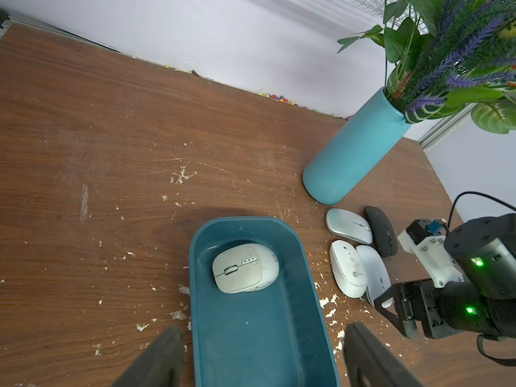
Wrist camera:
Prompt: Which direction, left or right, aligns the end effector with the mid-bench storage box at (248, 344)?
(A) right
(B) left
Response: B

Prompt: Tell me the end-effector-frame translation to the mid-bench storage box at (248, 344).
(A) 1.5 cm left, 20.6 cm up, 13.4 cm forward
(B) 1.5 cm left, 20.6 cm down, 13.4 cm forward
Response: B

